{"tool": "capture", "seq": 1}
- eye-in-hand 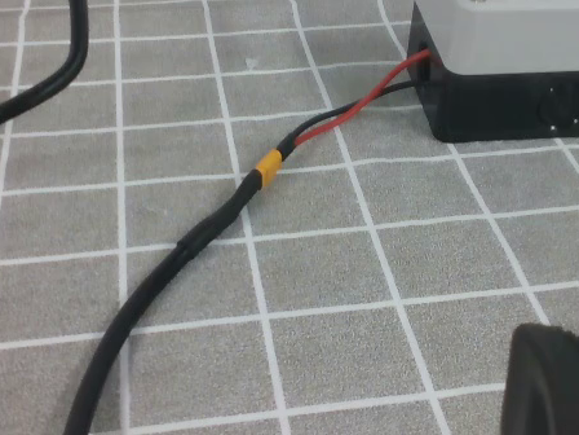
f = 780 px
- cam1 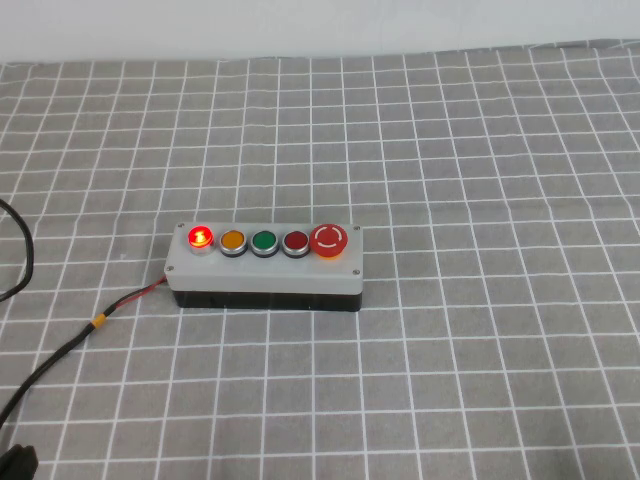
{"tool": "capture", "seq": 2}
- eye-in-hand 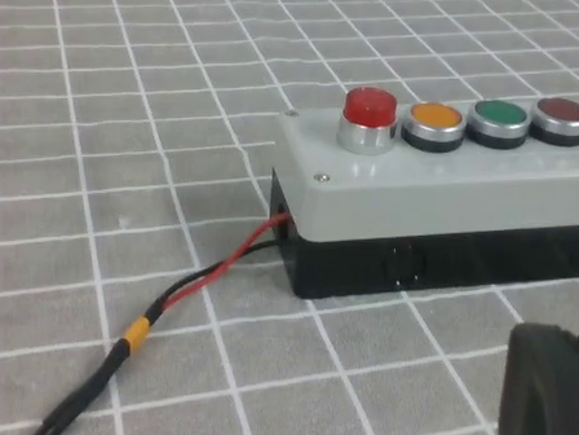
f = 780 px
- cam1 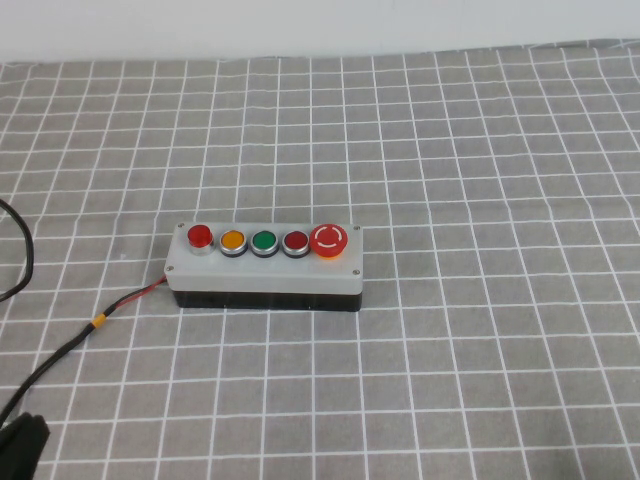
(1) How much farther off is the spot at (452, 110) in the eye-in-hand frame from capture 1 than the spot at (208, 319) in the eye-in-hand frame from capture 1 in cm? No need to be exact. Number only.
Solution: 7
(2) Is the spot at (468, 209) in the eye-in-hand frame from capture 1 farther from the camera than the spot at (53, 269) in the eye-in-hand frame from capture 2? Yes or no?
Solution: No
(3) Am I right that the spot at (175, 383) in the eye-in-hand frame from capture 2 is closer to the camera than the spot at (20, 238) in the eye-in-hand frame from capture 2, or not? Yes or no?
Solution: Yes
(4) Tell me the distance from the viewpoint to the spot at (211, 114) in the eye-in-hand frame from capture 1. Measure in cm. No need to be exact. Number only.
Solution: 36
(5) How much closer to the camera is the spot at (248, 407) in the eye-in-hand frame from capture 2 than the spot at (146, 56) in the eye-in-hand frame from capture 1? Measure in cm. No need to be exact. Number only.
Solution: 8
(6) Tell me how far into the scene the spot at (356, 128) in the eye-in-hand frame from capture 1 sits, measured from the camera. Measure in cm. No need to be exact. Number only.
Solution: 36
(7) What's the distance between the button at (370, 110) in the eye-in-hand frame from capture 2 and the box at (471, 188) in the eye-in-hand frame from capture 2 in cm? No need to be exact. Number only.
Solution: 6
